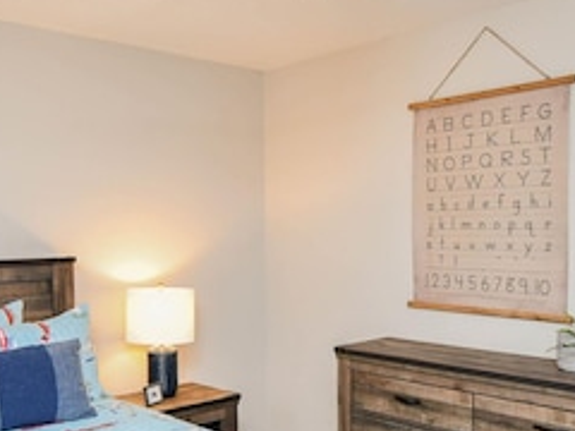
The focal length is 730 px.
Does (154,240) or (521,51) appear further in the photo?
(154,240)

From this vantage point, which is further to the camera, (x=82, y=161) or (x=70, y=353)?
(x=82, y=161)

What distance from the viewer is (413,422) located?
315 centimetres

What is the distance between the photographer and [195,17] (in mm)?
3452

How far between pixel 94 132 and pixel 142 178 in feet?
1.19

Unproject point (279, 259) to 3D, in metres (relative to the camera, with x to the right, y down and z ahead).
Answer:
(-0.06, 0.28, 4.47)

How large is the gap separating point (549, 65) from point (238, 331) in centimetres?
227

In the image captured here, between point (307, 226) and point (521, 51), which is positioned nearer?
point (521, 51)

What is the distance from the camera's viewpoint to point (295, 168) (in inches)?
173

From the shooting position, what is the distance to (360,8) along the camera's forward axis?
3372 mm

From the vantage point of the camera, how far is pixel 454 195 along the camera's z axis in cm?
357

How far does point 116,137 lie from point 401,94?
150 cm

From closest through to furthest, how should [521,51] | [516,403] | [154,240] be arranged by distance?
[516,403]
[521,51]
[154,240]

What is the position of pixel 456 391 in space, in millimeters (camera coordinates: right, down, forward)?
(691, 732, 3005)

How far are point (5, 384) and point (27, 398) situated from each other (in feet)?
0.33

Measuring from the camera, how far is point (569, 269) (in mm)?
3158

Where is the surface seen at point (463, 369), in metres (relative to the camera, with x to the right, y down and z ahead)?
(0.71, 0.63, 2.96)

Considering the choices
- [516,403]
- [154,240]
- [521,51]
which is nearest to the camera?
[516,403]

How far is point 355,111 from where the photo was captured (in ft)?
13.3

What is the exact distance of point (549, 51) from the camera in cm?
324

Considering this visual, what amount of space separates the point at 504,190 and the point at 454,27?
2.73 ft

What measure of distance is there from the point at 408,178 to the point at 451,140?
1.04 ft

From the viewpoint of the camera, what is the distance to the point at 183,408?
348 cm
